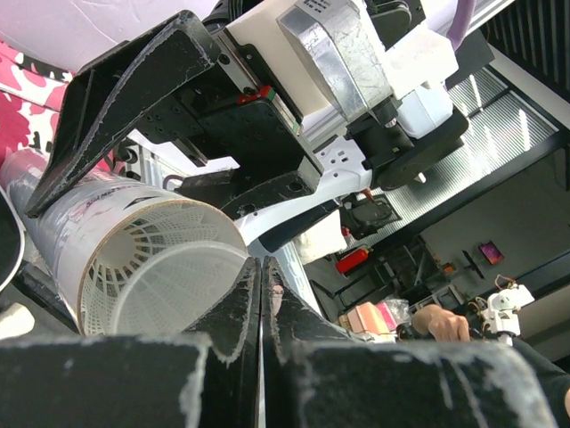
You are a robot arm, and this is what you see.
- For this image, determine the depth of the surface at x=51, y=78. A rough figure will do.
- about 21 inches
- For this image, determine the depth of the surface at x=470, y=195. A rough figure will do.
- about 166 inches
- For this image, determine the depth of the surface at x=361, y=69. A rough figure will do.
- about 6 inches
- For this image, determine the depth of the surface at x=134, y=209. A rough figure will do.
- about 5 inches
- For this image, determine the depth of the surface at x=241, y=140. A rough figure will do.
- about 8 inches
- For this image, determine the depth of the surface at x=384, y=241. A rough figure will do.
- about 167 inches
